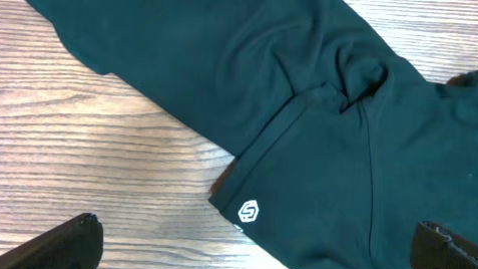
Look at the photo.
Operator: What is the forward (approach-axis) distance from the jaw tips to the cloth at pixel (237, 46)? Measure in centimetres. Number only.
Robot: 22.5
Operator: Looking at this frame, should the TCP go left to align with the cloth at pixel (237, 46)? Yes or no?
Robot: Yes.
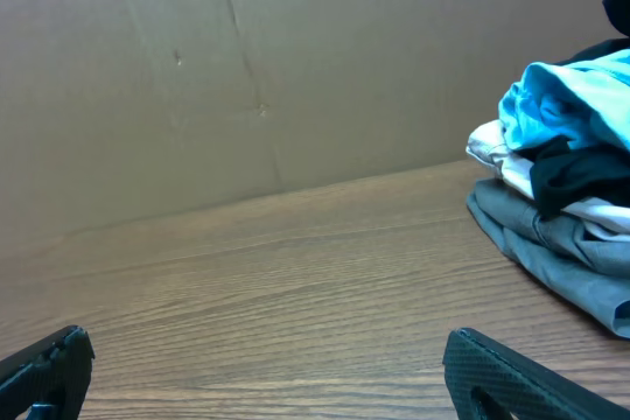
Operator: What is the forward (approach-axis) distance from the jaw tips to the black garment at pixel (582, 175)? Measure in centimetres. Number only.
Robot: 19.9
Operator: Looking at this frame, should the TCP go left to align with the black garment at pixel (582, 175)? Yes or no?
Robot: No.
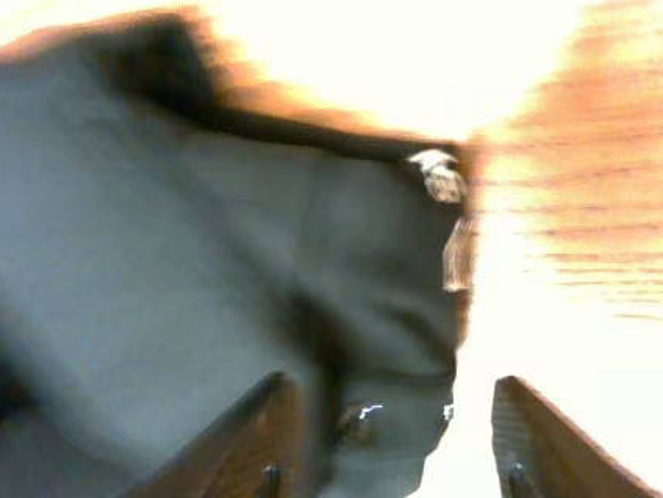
Operator: What is the forward (approach-axis) distance from the jaw tips to the logo at pixel (440, 174)? Measure in centimetres. Number only.
Robot: 8.8
Operator: Looking at this frame, should the TCP go left to align with the garment at pixel (164, 249)? Yes or no?
Robot: Yes.
